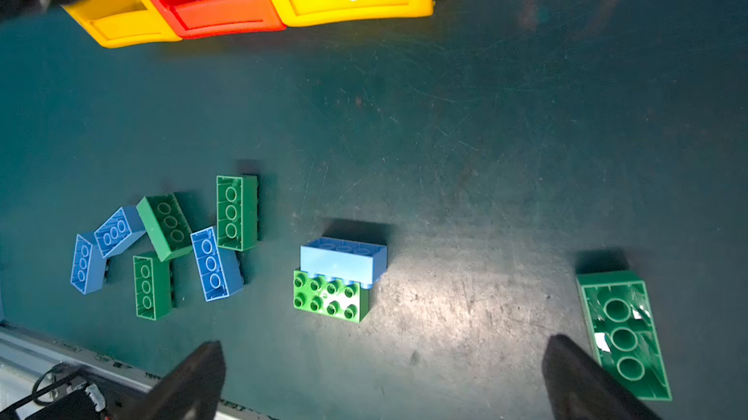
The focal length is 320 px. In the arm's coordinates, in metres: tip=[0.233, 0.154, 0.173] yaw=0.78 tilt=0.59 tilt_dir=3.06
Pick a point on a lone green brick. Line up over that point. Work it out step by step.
Lone green brick: at (622, 331)
Where the gripper would land: (452, 242)
Error right in the picture ≈ 0.100 m
Error up in the picture ≈ -0.037 m
Picture right, in the arm's axes = (cos(yaw), sin(yaw)) = (cos(0.78), sin(0.78)) = (0.711, 0.703)
Picture up, in the arm's axes = (-sin(yaw), cos(yaw)) = (-0.703, 0.711)
Move = error right × picture right + error up × picture up = 0.100 × (0.711, 0.703) + (-0.037) × (-0.703, 0.711) = (0.097, 0.044) m
Target = tip + move = (0.233, 0.154) + (0.097, 0.044) = (0.330, 0.198) m
Length of the move = √(0.097² + 0.044²) = 0.107 m
Already lined up (within 0.02 m)? 0.107 ≥ 0.02, so no
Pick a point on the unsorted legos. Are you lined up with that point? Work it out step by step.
Unsorted legos: at (215, 264)
Where the gripper would land: (452, 242)
Error right in the picture ≈ -0.219 m
Error up in the picture ≈ -0.034 m
Picture right, in the arm's axes = (cos(yaw), sin(yaw)) = (cos(0.78), sin(0.78)) = (0.711, 0.703)
Picture up, in the arm's axes = (-sin(yaw), cos(yaw)) = (-0.703, 0.711)
Move = error right × picture right + error up × picture up = -0.219 × (0.711, 0.703) + (-0.034) × (-0.703, 0.711) = (-0.132, -0.178) m
Target = tip + move = (0.233, 0.154) + (-0.132, -0.178) = (0.101, -0.024) m
Length of the move = √((-0.132)² + (-0.178)²) = 0.222 m
Lined up (within 0.02 m)? 0.222 ≥ 0.02, so no
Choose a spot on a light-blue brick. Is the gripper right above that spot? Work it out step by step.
Light-blue brick: at (342, 259)
Where the gripper would land: (452, 242)
Error right in the picture ≈ -0.076 m
Error up in the picture ≈ -0.012 m
Picture right, in the arm's axes = (cos(yaw), sin(yaw)) = (cos(0.78), sin(0.78)) = (0.711, 0.703)
Picture up, in the arm's axes = (-sin(yaw), cos(yaw)) = (-0.703, 0.711)
Move = error right × picture right + error up × picture up = -0.076 × (0.711, 0.703) + (-0.012) × (-0.703, 0.711) = (-0.046, -0.062) m
Target = tip + move = (0.233, 0.154) + (-0.046, -0.062) = (0.187, 0.092) m
Length of the move = √((-0.046)² + (-0.062)²) = 0.077 m
Lined up (within 0.02 m)? 0.077 ≥ 0.02, so no
